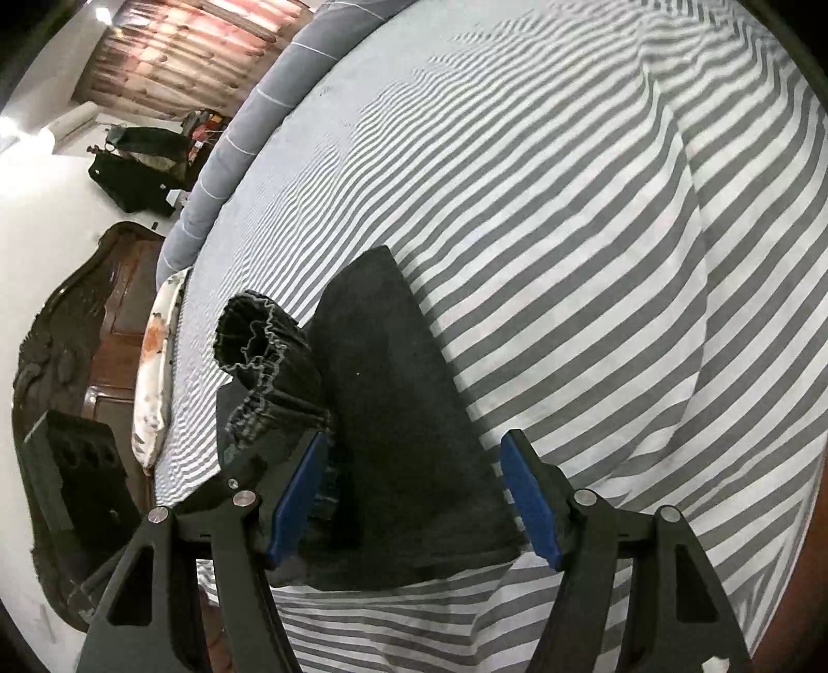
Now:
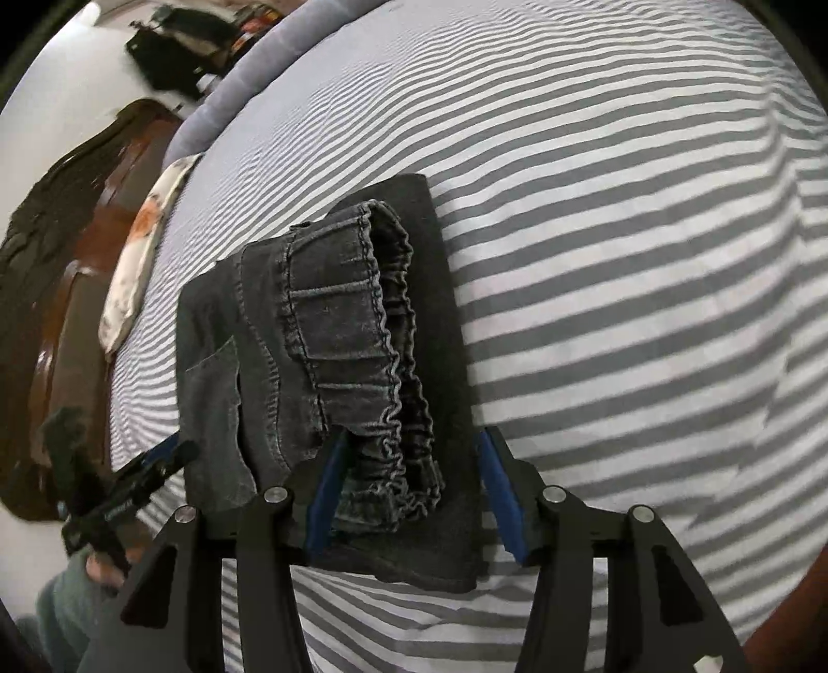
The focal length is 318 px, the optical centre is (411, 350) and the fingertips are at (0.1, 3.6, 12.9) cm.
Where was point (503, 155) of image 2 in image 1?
[442, 210]
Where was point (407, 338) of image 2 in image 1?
[403, 377]
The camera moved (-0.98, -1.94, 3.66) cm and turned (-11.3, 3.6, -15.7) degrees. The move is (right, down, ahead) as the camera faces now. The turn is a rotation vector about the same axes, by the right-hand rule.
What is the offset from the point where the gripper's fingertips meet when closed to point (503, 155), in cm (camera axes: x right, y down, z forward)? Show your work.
Match in image 1: (442, 210)
Lens distortion: too large to triangulate
Estimated depth ~ 13.7 cm
Right of the camera ~ 4.7 cm
Down from the camera ~ -10.1 cm
Offset = (right, down, depth) - fingertips = (4.7, -10.1, 13.7) - (0.1, 3.6, 12.9) = (4.6, -13.7, 0.8) cm
Would the fingertips close on that exact spot? no
